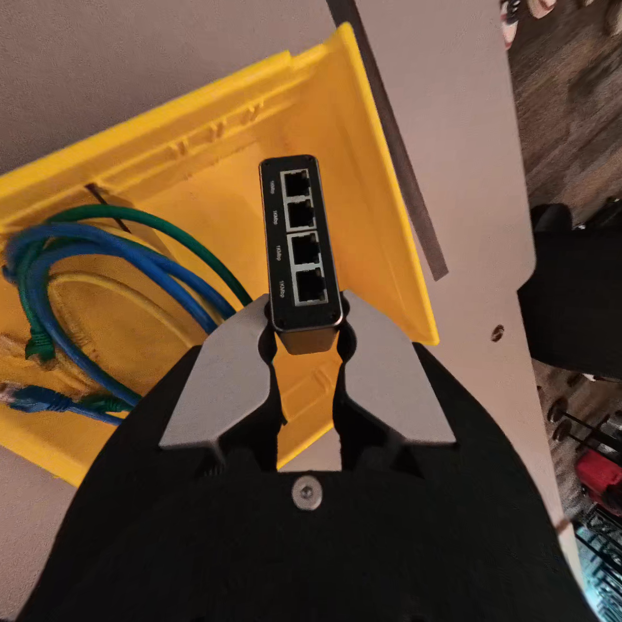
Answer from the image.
For the surface at (454,247) versus the switch seen at (304,242), closer to the camera is the switch seen at (304,242).
The camera sees the surface at (223,591) at a depth of 3.9 cm.
Along the camera's viewing axis, the surface at (28,180) is 9.9 cm out.
The distance from the surface at (454,247) to the switch seen at (304,242) is 29.7 cm.
The range offset of the surface at (146,37) beyond the surface at (172,550) is 12.8 cm.
